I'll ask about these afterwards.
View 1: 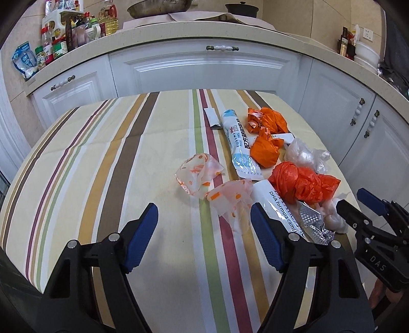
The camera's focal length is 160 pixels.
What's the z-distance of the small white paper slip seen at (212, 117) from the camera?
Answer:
Approximately 30.0 cm.
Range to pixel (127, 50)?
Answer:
Approximately 36.7 cm.
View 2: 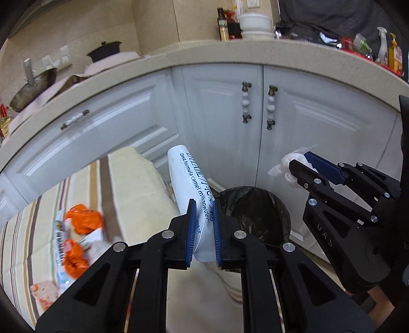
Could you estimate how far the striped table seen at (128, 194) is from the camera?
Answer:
Approximately 25.5 cm.
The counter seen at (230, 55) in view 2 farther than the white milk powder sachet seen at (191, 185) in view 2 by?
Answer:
Approximately 18.7 cm.
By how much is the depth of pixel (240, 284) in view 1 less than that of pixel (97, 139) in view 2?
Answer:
36.0 cm.
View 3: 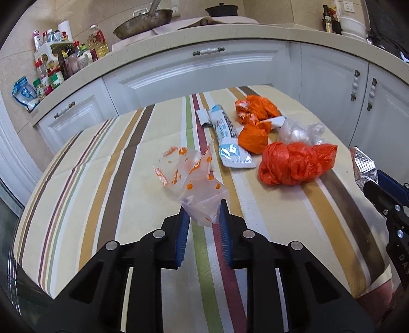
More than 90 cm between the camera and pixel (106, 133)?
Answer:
No.
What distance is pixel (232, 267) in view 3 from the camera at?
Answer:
Approximately 6.6 cm.
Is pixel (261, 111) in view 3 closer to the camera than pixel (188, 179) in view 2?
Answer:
No.
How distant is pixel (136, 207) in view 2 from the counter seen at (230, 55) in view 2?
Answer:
Approximately 39.9 cm.
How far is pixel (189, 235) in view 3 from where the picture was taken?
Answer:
Approximately 14.5 cm.
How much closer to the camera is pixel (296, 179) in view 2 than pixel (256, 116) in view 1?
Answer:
10.0 cm.
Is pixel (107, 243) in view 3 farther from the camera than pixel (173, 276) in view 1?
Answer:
No.
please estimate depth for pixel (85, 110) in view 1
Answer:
Approximately 37.7 cm.
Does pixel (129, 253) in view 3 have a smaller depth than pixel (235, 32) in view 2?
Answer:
Yes.
